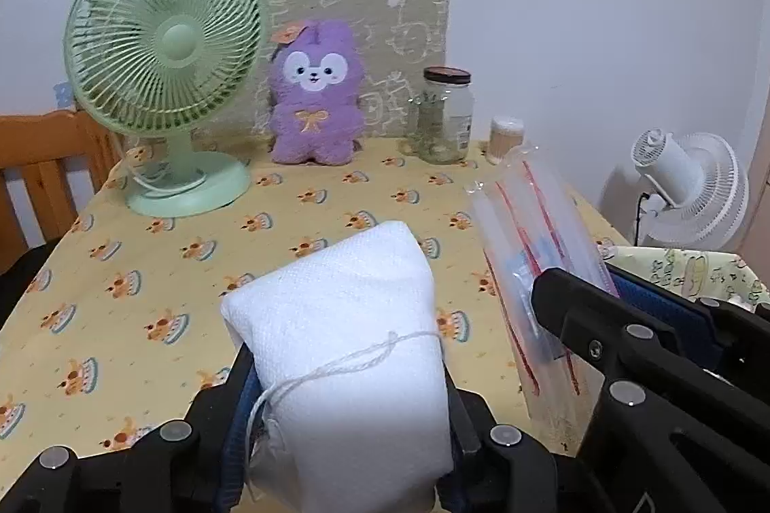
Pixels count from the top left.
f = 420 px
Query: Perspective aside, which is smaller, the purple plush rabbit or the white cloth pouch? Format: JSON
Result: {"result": "white cloth pouch"}
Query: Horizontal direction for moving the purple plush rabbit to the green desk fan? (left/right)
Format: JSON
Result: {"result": "left"}
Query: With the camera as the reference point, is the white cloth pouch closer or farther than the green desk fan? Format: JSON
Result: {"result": "closer"}
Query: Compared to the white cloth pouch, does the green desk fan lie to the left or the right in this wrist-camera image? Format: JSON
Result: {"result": "left"}
